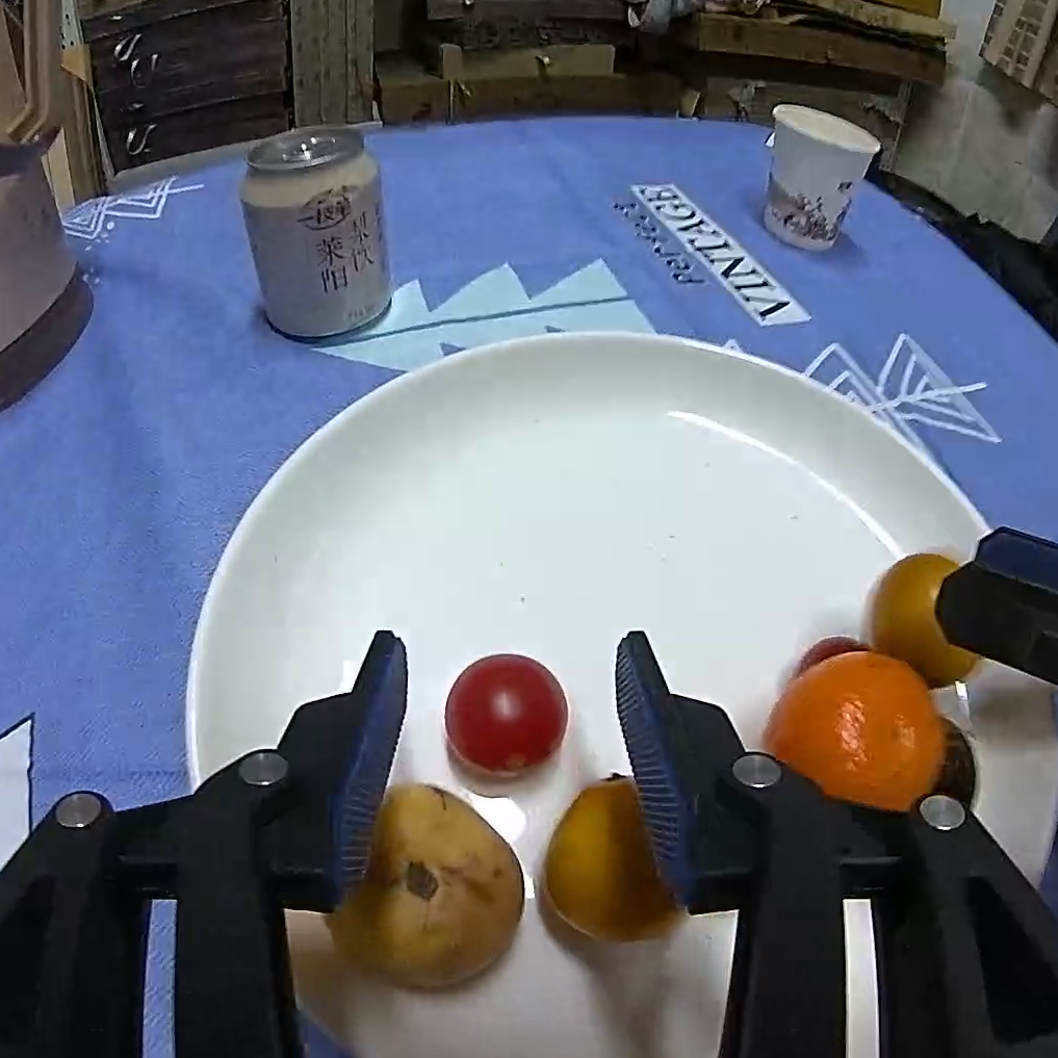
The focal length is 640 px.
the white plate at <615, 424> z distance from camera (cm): 23.6
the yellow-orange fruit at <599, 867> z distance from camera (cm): 11.5
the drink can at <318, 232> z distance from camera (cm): 24.8
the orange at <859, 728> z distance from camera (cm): 11.6
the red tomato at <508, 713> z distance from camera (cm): 14.3
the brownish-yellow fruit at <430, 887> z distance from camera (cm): 10.7
